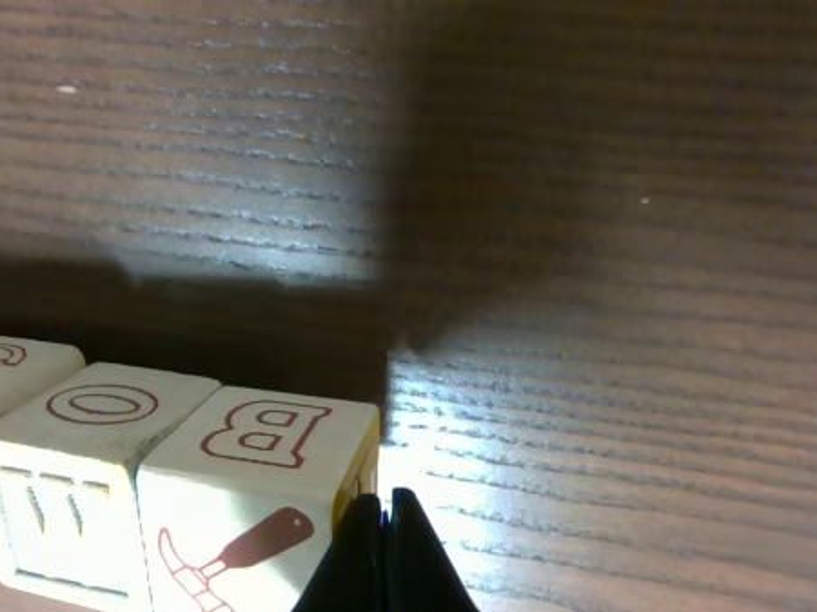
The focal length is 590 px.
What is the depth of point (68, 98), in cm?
10.8
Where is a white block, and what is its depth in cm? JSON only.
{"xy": [55, 456], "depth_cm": 8.9}
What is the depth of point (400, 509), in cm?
8.3
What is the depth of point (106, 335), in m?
0.124
